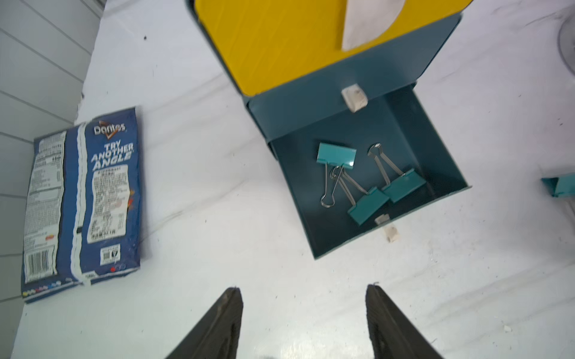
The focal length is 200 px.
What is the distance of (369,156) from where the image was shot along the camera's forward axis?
0.936 ft

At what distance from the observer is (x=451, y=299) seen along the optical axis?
0.25 metres

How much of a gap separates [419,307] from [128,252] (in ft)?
1.23

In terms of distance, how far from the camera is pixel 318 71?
15.3 cm

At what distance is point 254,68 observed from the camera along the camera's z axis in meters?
0.13

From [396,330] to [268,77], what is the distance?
143mm

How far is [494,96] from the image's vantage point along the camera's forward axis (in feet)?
0.96

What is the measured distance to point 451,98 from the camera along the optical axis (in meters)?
0.30

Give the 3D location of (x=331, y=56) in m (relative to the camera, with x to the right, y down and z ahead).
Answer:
(0.024, -0.082, 0.143)

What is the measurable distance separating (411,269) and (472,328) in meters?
0.09

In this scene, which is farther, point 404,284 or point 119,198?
point 119,198

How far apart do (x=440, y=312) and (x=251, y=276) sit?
0.782 feet

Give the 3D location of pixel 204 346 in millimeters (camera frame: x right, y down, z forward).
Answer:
(-28, 47, 61)

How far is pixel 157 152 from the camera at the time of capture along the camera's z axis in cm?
31.1

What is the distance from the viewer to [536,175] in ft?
0.88

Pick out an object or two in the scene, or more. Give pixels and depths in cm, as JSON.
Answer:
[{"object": "yellow top drawer", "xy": [280, 46], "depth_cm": 12.1}]

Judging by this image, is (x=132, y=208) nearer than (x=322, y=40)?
No
